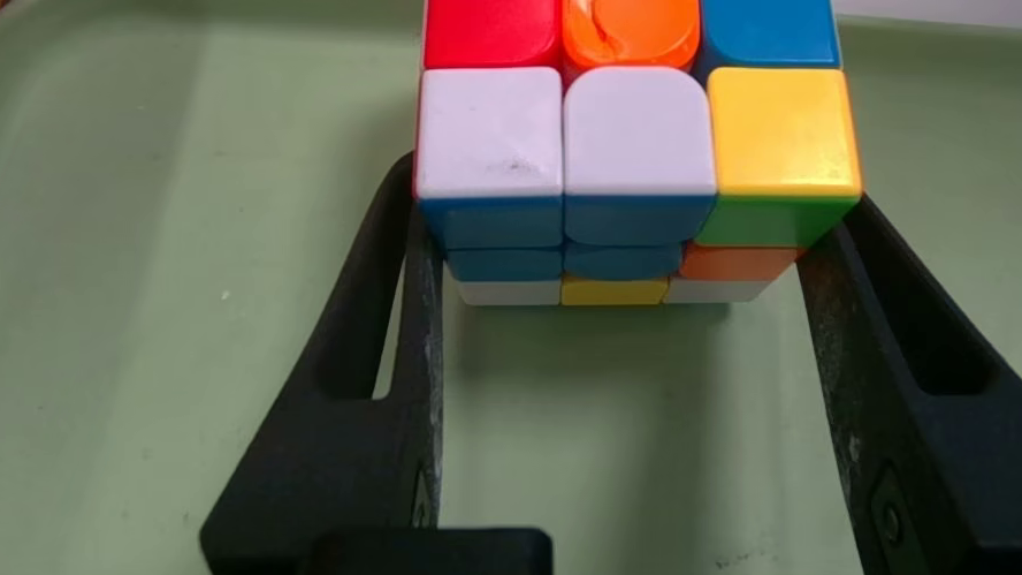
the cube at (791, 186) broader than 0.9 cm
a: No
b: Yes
b: Yes
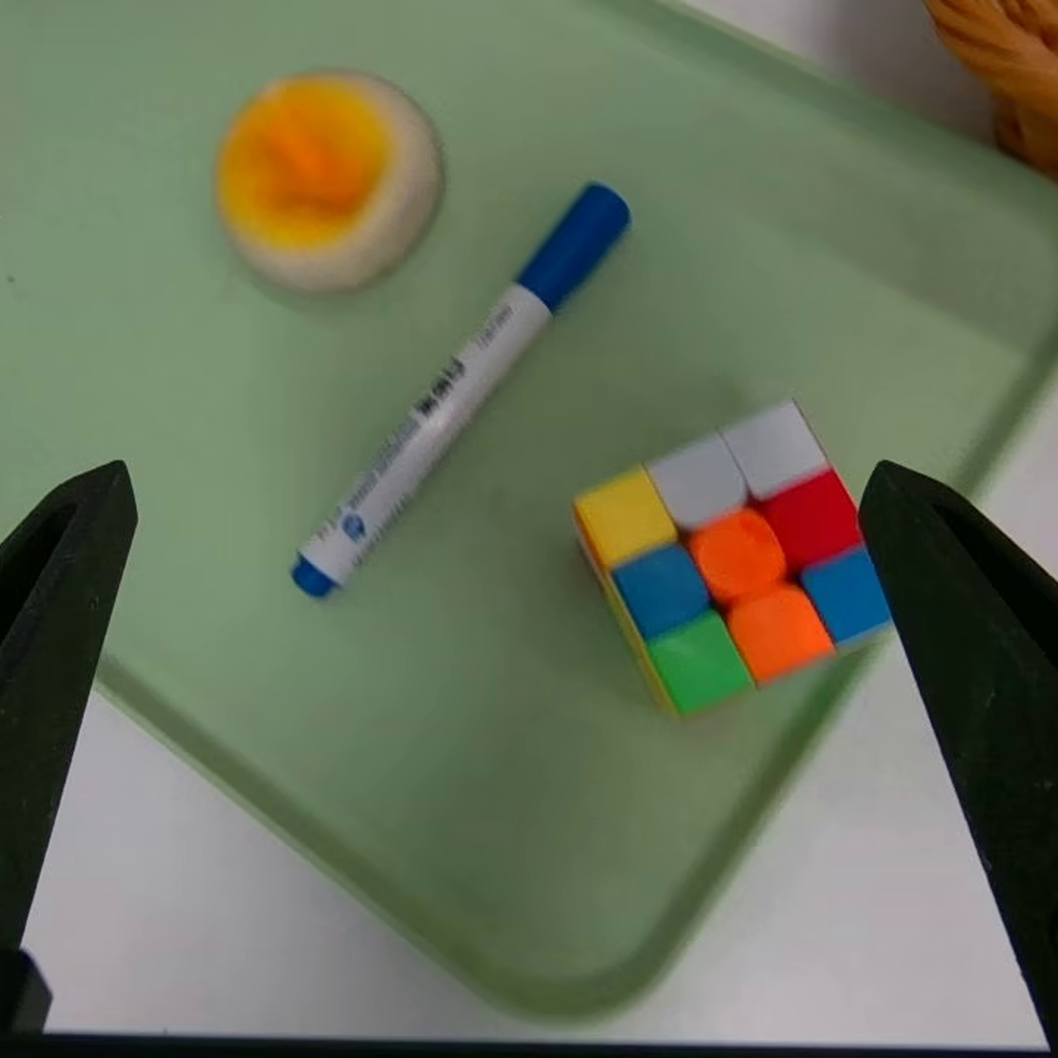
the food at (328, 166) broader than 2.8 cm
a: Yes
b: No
a: Yes
